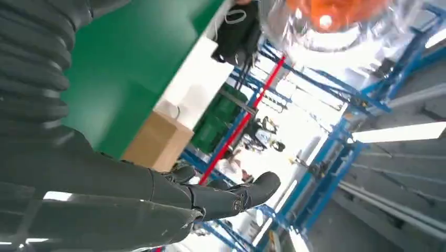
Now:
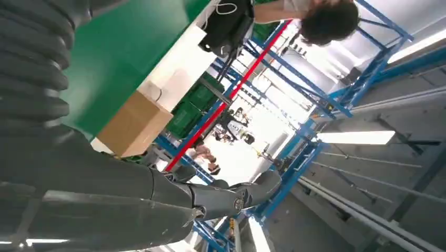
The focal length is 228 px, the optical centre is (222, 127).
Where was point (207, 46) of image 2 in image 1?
[221, 57]
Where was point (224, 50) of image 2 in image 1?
[238, 58]
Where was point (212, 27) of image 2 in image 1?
[222, 37]
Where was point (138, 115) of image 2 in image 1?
[157, 135]
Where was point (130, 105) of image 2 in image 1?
[148, 126]
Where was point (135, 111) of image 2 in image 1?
[154, 131]
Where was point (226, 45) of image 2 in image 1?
[240, 54]
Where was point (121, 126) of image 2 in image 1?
[141, 148]
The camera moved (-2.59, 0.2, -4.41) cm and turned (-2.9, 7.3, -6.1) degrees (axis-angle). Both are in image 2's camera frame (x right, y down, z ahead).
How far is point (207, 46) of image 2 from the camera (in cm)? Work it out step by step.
Match in image 1: (221, 57)
Lens distortion: small
Without the rotation = (221, 57) rotated by (2.9, -7.3, 6.1) degrees = (200, 42)
Disparity in x = 200 - 207 = -7 px, too small to triangulate
Depth ~ 100.1 cm
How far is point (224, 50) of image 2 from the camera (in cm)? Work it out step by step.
Match in image 1: (238, 58)
Lens distortion: small
Without the rotation = (238, 58) rotated by (2.9, -7.3, 6.1) degrees = (217, 46)
Disparity in x = 217 - 224 = -7 px, too small to triangulate
Depth ~ 96.0 cm
